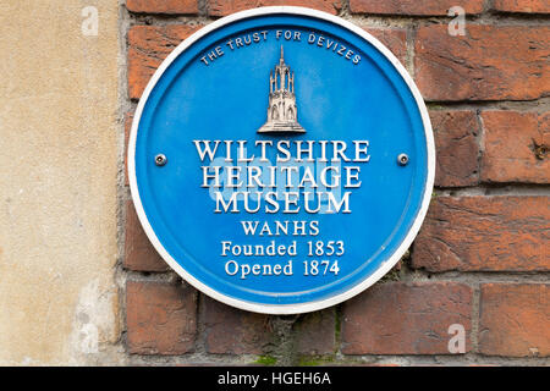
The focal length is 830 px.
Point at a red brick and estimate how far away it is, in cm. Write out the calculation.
Position in the image: (406, 318)
Edge pixels: (342, 329), (471, 307)
Size in pixels = sqrt((471 - 342)^2 + (329 - 307)^2) = 131 px
Physical size: about 11.5 cm
Distance = focal length * physical size / size in pixels = 830 * 11.5 / 131 = 72.9 cm
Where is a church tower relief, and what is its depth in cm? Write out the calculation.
Position in the image: (281, 102)
Edge pixels: (281, 47), (281, 131)
Size in pixels = 131 - 47 = 84 px
Physical size: about 7.1 cm
Distance = focal length * physical size / size in pixels = 830 * 7.1 / 84 = 70.2 cm
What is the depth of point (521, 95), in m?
0.732
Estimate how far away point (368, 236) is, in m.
0.709
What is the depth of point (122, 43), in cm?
73.7
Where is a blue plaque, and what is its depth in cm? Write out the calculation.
Position in the image: (280, 160)
Edge pixels: (212, 23), (351, 295)
Size in pixels = sqrt((351 - 212)^2 + (295 - 23)^2) = 305 px
Physical size: about 26.0 cm
Distance = focal length * physical size / size in pixels = 830 * 26.0 / 305 = 70.8 cm
